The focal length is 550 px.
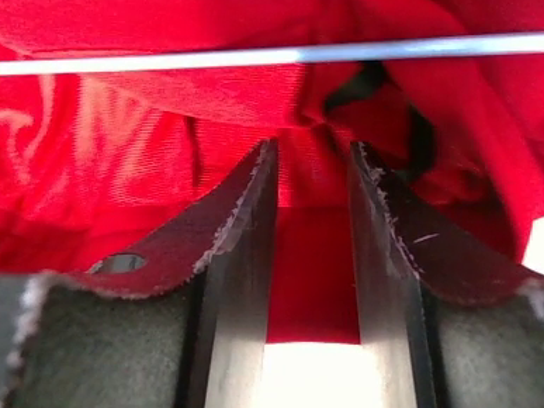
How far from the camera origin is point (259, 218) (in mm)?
117

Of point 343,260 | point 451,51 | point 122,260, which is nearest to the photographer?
point 122,260

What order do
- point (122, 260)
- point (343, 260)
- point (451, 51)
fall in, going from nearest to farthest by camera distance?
point (122, 260), point (451, 51), point (343, 260)

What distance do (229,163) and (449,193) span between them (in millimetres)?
65

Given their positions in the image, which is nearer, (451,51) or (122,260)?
(122,260)

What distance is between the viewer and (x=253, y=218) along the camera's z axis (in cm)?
10.8

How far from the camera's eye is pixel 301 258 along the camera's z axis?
151mm

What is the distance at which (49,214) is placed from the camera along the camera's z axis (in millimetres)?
184

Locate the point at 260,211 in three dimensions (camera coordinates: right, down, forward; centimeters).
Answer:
(-0.2, 0.1, 11.9)

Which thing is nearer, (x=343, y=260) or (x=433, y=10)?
(x=433, y=10)

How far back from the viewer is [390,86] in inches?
5.30

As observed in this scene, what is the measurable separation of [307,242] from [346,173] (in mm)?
22

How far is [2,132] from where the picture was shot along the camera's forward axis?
0.176m

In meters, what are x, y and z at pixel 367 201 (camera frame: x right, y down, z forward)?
(0.020, -0.001, 0.115)

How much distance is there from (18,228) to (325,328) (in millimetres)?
113

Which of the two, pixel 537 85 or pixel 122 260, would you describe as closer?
pixel 122 260

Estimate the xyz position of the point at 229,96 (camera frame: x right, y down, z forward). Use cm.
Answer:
(-1.0, -2.7, 13.8)

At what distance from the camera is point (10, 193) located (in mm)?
183

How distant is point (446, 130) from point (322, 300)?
0.052 meters

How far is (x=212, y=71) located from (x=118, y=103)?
1.78 inches

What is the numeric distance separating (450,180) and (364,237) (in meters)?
0.037

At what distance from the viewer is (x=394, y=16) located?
11.6 cm

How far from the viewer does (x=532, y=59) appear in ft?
0.375
